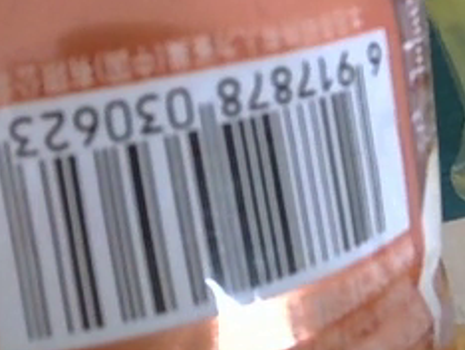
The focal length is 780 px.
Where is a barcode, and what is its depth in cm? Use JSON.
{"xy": [132, 205], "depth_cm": 5.3}
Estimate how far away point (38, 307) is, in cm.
5.2
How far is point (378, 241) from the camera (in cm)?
6.1
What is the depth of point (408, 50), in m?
0.066
